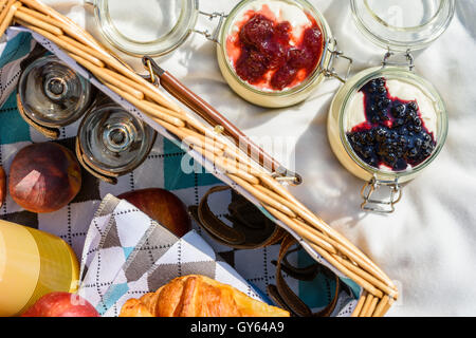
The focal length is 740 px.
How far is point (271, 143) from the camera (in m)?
0.661
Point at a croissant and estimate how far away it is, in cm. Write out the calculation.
Position in the image: (198, 300)
Edge pixels: (128, 300), (289, 315)
Size in the image = sqrt((289 - 128)**2 + (315 - 300)**2) = 162 px
True size ~ 13.4 cm
Distance = focal length * true size / size in the image = 740 * 13.4 / 162 = 61.2 cm
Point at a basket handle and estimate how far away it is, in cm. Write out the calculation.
Position in the image: (218, 121)
Edge pixels: (144, 60), (300, 183)
Size in the image = sqrt((300 - 144)**2 + (183 - 60)**2) = 199 px
True size ~ 16.6 cm
Distance = focal length * true size / size in the image = 740 * 16.6 / 199 = 61.7 cm
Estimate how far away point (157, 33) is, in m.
0.658
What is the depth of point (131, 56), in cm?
65.5
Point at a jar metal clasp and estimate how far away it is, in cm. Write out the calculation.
Position in the image: (333, 58)
Edge pixels: (333, 39), (341, 81)
Size in the image = sqrt((341 - 333)**2 + (81 - 39)**2) = 43 px
True size ~ 3.7 cm
Distance = focal length * true size / size in the image = 740 * 3.7 / 43 = 63.7 cm
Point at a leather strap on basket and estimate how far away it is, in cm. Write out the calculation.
Position in the image: (240, 220)
Edge pixels: (190, 206), (280, 239)
Size in the image = sqrt((280 - 190)**2 + (239 - 206)**2) = 96 px
True size ~ 9.0 cm
Distance = focal length * true size / size in the image = 740 * 9.0 / 96 = 69.4 cm
